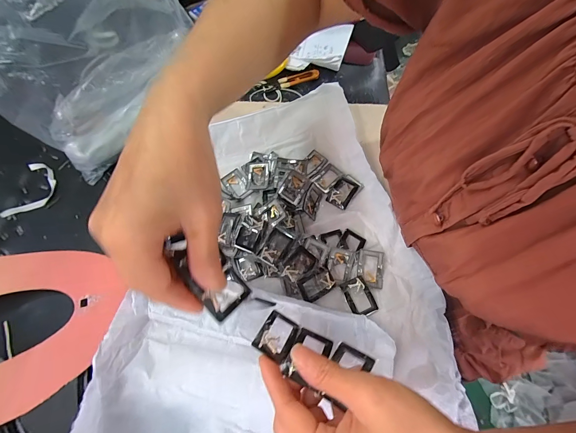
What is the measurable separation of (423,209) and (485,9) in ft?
0.495

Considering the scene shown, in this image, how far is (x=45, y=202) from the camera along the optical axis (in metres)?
0.386

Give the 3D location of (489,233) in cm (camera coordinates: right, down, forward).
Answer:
(13.9, 1.2, 19.2)

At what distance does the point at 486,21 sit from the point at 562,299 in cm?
18.7

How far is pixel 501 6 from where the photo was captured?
0.565 ft

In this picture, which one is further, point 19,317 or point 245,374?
point 19,317

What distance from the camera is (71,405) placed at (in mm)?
276

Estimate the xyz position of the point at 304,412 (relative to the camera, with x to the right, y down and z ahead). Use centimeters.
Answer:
(1.0, 12.2, 17.3)

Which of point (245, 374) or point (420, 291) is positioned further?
point (420, 291)

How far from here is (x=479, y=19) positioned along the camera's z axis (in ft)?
0.600

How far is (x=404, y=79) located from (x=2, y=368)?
48.7 cm

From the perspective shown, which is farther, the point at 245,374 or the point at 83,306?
the point at 83,306

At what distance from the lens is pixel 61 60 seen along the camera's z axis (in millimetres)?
301

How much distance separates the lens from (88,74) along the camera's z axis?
33.7 centimetres

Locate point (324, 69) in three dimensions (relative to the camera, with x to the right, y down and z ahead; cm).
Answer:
(6.6, -26.4, 50.1)

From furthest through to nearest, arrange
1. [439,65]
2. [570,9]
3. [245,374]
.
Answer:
[245,374]
[439,65]
[570,9]

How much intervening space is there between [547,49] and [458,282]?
168mm

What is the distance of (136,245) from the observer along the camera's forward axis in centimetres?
14.4

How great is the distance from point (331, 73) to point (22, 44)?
1.371 feet

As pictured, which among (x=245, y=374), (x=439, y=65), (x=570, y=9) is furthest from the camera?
(x=245, y=374)

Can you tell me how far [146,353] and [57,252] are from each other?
0.191m

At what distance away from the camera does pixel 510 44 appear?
0.563 feet

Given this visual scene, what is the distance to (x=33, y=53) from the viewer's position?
27.4 cm
